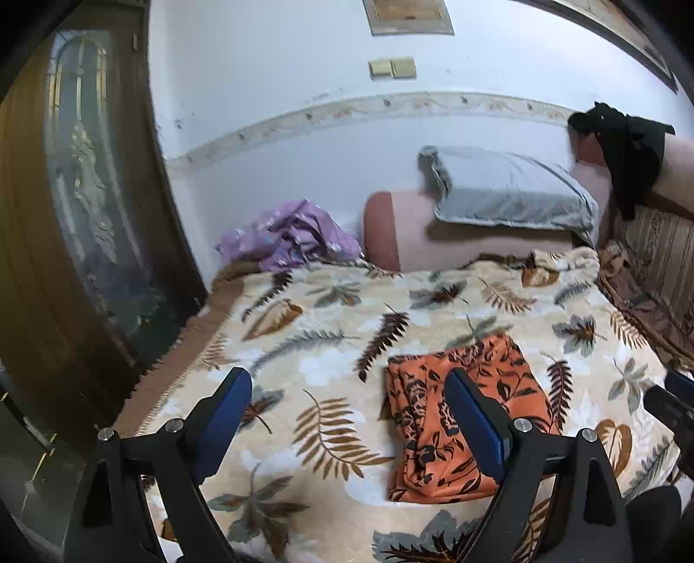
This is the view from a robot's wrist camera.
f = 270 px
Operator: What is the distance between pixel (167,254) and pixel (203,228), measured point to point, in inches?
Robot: 9.3
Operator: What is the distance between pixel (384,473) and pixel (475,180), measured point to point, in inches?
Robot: 28.6
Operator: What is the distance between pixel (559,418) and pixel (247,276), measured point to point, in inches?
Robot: 34.5
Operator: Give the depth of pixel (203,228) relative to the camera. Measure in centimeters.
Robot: 114.5
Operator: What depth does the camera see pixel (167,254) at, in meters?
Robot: 0.989
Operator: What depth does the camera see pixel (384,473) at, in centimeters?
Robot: 29.8
